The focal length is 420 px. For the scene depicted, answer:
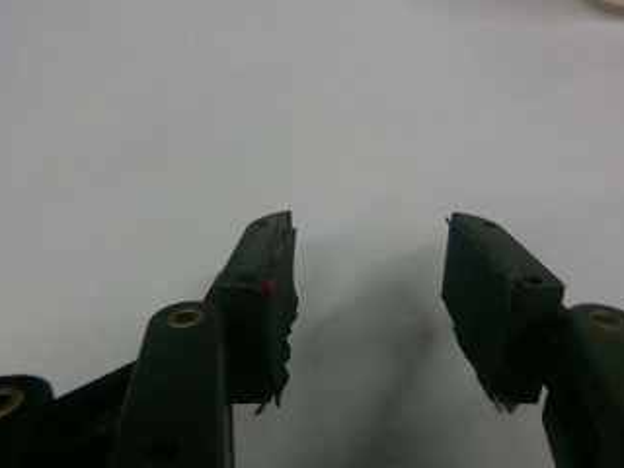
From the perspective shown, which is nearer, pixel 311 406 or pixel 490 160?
pixel 311 406

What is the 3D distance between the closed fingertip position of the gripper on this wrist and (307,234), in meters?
0.032

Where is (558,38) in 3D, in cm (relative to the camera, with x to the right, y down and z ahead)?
(10.9, -8.7, 18.1)

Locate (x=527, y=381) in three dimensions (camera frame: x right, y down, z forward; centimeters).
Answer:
(3.8, 2.6, 7.3)

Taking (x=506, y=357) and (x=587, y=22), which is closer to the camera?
(x=506, y=357)

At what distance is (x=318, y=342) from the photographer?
0.120m

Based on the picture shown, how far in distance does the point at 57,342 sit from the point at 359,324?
0.298 feet

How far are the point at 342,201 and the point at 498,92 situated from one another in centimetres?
8.2

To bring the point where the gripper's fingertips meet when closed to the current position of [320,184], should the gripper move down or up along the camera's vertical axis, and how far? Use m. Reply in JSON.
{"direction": "up", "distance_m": 0.025}

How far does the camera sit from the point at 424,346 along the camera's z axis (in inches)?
4.52

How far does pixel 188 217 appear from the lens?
0.150 metres

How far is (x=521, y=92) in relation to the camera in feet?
0.540

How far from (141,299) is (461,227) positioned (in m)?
0.099

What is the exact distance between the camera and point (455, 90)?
17.0 centimetres

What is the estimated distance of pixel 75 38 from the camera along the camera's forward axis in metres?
0.226

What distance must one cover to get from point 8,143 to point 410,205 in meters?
0.170

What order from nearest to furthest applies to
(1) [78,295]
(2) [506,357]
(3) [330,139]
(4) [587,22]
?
(2) [506,357] < (1) [78,295] < (3) [330,139] < (4) [587,22]

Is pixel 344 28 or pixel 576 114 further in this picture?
pixel 344 28

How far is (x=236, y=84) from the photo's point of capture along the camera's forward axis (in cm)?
18.9

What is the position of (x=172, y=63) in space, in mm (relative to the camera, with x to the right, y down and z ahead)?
(-66, -81, 203)

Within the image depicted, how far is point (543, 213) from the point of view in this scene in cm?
13.3

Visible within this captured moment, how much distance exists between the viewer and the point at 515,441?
9.9cm

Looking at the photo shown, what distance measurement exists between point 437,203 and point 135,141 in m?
0.122

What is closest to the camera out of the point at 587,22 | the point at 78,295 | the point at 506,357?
the point at 506,357

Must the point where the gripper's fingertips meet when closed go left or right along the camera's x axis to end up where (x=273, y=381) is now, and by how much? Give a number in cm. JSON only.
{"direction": "left", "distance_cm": 2.2}

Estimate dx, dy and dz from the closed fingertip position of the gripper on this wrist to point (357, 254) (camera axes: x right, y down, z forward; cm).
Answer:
(0.0, -0.1, 2.0)
